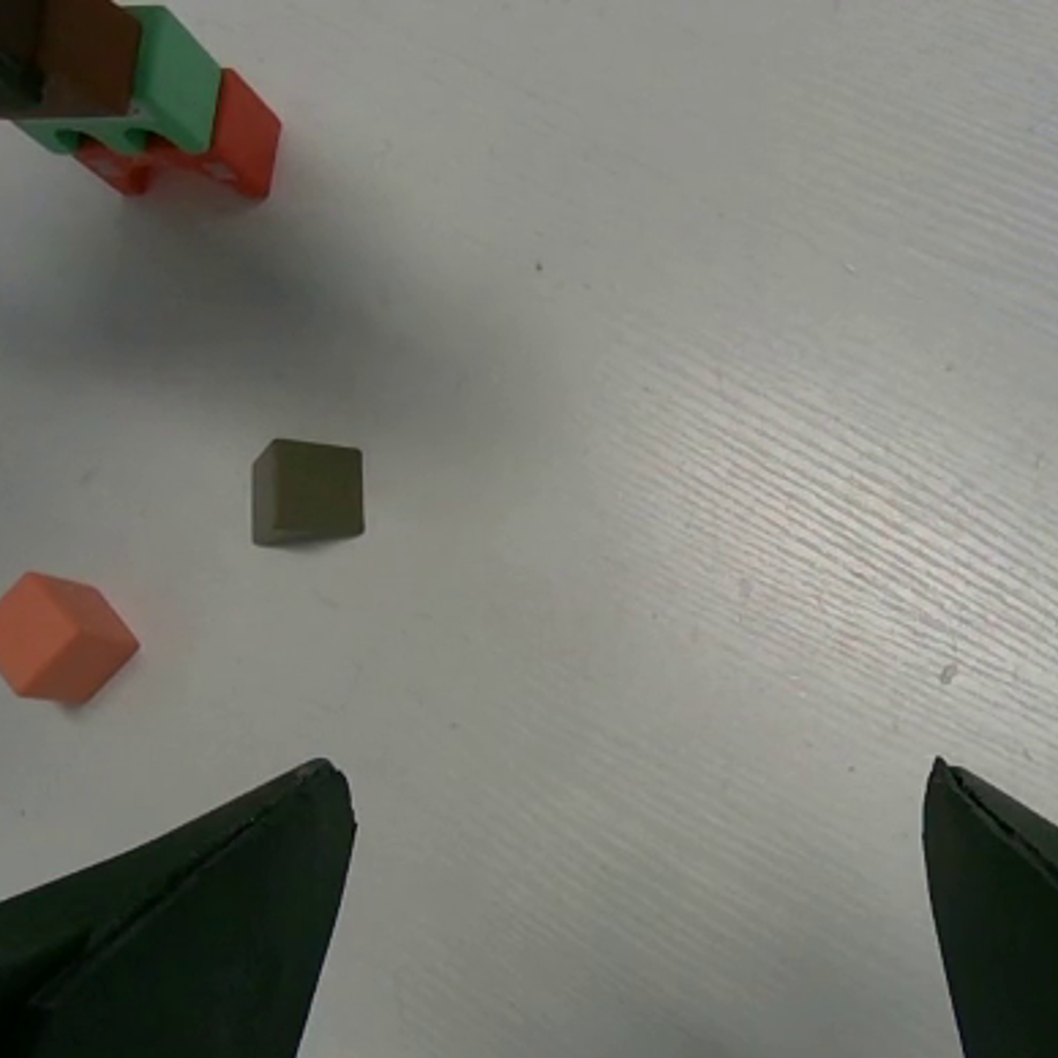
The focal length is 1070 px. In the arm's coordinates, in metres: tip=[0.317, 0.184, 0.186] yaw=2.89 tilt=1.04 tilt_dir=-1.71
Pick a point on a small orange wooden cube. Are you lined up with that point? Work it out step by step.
Small orange wooden cube: at (53, 633)
Spot straight below the gripper: (764, 810)
Gap right in the picture: about -0.220 m
Gap up in the picture: about 0.052 m
Picture right, in the arm's axes = (cos(yaw), sin(yaw)) = (cos(2.89), sin(2.89)) = (-0.969, 0.249)
Picture up, in the arm's axes = (-sin(yaw), cos(yaw)) = (-0.249, -0.969)
Move = gap right * picture right + gap up * picture up = -0.220 * (-0.969, 0.249) + 0.052 * (-0.249, -0.969) = (0.200, -0.105) m
Goal = tip + move = (0.317, 0.184) + (0.200, -0.105) = (0.517, 0.079) m
Distance to move = sqrt(0.200^2 + (-0.105)^2) = 0.226 m
Lined up (within 0.02 m)? 0.226 >= 0.02, so no
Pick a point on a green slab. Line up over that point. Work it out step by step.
Green slab: at (178, 74)
Spot straight below the gripper: (764, 810)
Gap right in the picture: about -0.172 m
Gap up in the picture: about 0.219 m
Picture right, in the arm's axes = (cos(yaw), sin(yaw)) = (cos(2.89), sin(2.89)) = (-0.969, 0.249)
Picture up, in the arm's axes = (-sin(yaw), cos(yaw)) = (-0.249, -0.969)
Move = gap right * picture right + gap up * picture up = -0.172 * (-0.969, 0.249) + 0.219 * (-0.249, -0.969) = (0.112, -0.255) m
Goal = tip + move = (0.317, 0.184) + (0.112, -0.255) = (0.429, -0.071) m
Distance to move = sqrt(0.112^2 + (-0.255)^2) = 0.279 m
Lined up before moving (within 0.02 m)? 0.279 >= 0.02, so no
